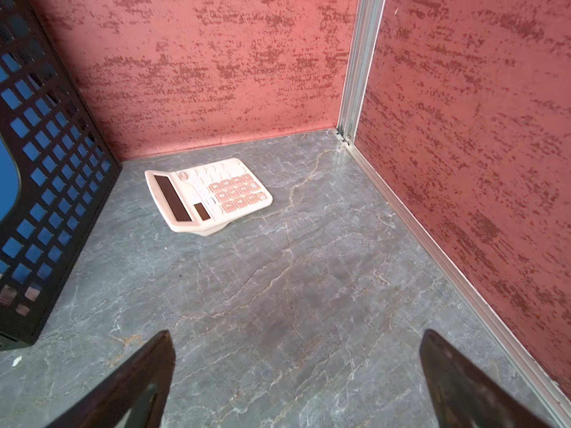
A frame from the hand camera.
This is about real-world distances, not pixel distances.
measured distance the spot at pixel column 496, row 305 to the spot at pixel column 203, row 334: 36.9 centimetres
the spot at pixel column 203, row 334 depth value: 25.3 centimetres
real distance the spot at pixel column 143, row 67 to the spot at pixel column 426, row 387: 51.8 centimetres
